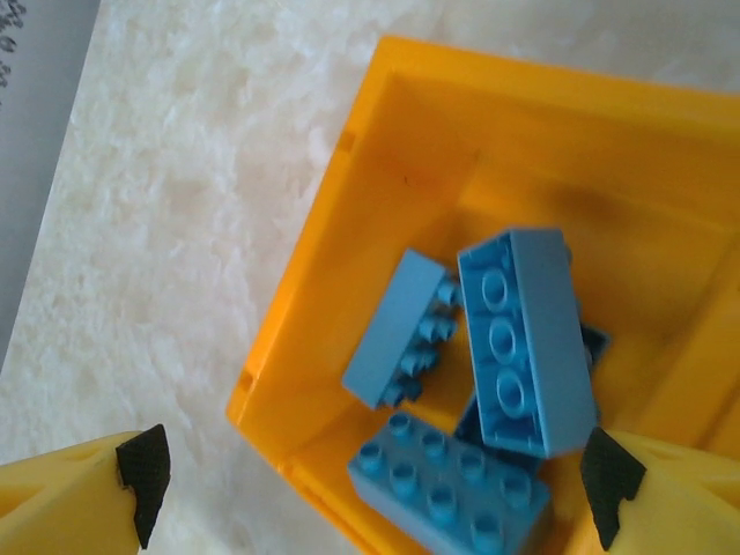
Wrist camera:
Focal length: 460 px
the orange container @ <306, 279> left/right from fingers: left 2.1 cm
the blue legos @ <526, 335> left/right from fingers: right 4.5 cm
wrist frame vert delta from the gripper axis to the orange container @ <306, 279>: up 0.7 cm
the orange container @ <306, 279> depth: 15.2 cm
